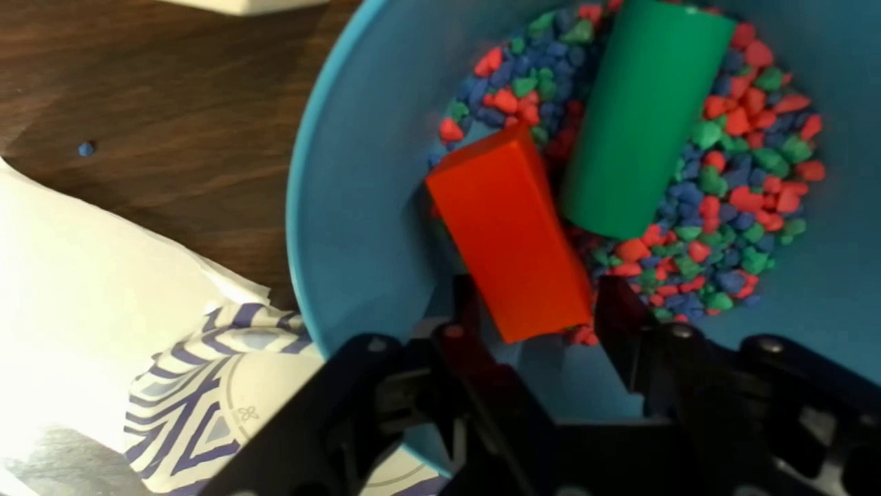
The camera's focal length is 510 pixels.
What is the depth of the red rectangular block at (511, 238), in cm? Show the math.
True span ≈ 3.0 cm
Opposite edges: (462, 258), (560, 220)
Span in the image = √((560 - 462)² + (258 - 220)²) = 105 px
Distance = focal length × true span / span in the image = 510 × 3.0 / 105 = 14.6 cm
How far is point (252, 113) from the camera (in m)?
0.177
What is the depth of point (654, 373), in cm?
11.9
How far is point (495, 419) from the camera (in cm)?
8.7
